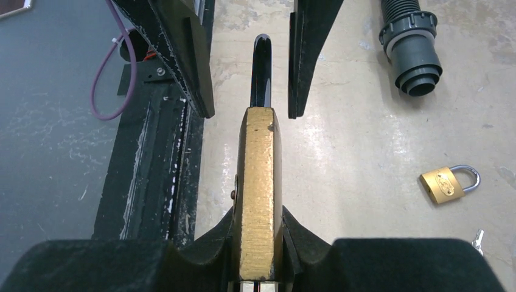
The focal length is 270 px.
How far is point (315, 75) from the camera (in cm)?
39.6
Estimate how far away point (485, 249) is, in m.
0.273
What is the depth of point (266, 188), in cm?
7.4
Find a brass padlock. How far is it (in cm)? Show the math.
Position in the image: (441, 185)
Edge pixels: (427, 190), (478, 173)
Span in pixels = √((478 - 427)² + (190 - 173)²) = 54 px
Physical span ≈ 6.1 cm
Depth = focal length · physical span / span in pixels = 270 · 6.1 / 54 = 30.5 cm
